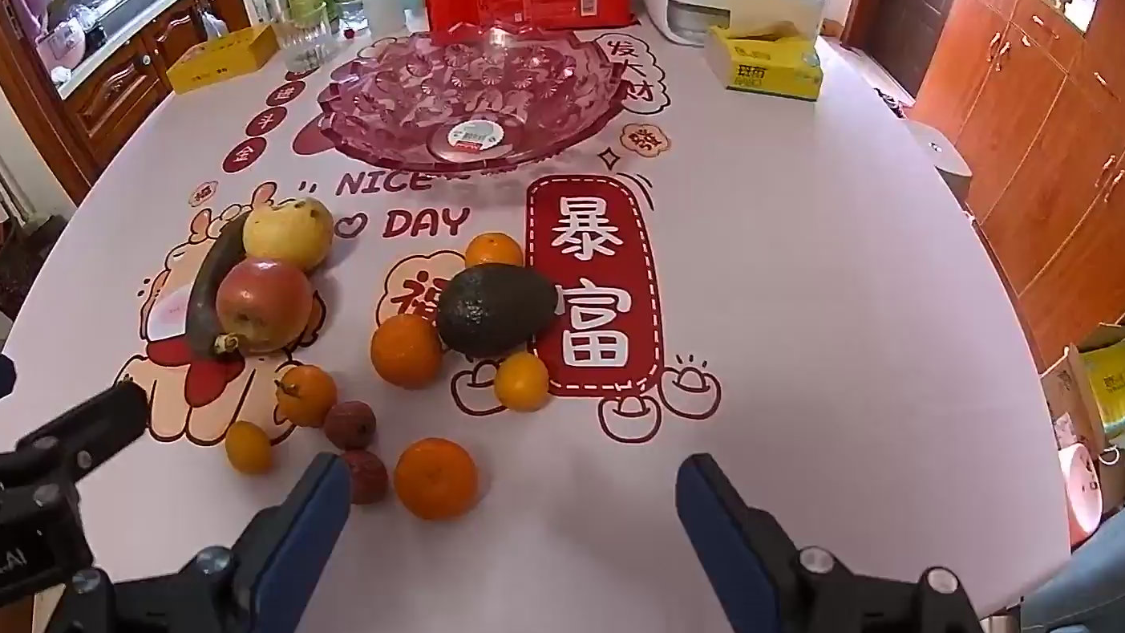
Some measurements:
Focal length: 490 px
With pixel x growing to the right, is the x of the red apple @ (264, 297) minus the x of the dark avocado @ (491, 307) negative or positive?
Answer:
Negative
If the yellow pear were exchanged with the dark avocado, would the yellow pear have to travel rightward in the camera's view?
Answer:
Yes
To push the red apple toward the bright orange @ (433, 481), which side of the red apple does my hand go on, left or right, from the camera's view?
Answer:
Left
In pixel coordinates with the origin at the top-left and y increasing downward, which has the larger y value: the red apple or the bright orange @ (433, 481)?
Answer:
The bright orange
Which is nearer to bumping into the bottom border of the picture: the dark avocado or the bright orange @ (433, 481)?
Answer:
The bright orange
